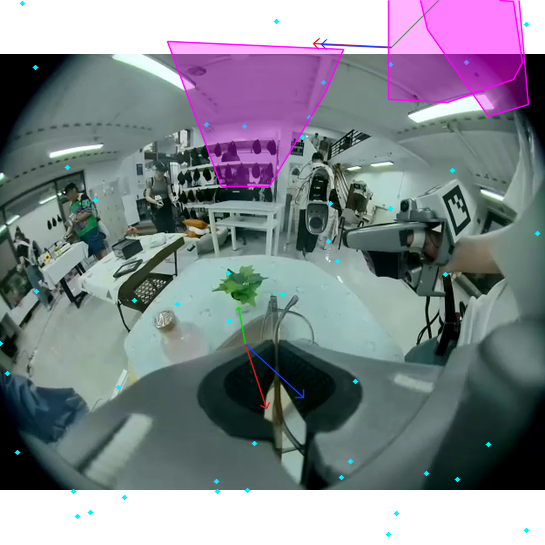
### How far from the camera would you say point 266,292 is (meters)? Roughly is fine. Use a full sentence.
Looking through the camera, point 266,292 is about 0.35 metres away.

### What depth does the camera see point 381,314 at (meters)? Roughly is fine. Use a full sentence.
From where the picture was taken, point 381,314 is about 1.20 metres away.

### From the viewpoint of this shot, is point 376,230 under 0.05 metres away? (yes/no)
no

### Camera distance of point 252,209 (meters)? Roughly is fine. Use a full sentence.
The camera sees point 252,209 at a depth of 1.17 metres.

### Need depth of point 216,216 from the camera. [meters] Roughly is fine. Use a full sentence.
The camera sees point 216,216 at a depth of 2.36 metres.

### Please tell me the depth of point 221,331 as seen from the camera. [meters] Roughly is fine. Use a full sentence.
Relative to the camera, point 221,331 sits at a depth of 0.24 metres.

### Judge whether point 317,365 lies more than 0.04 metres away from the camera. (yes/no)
yes

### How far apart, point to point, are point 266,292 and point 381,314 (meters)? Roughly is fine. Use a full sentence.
A string stretched from point 266,292 to point 381,314 would measure 1.58 metres.

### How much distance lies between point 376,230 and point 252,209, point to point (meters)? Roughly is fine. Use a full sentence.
In the real scene, point 376,230 and point 252,209 are separated by 1.22 metres, point to point.

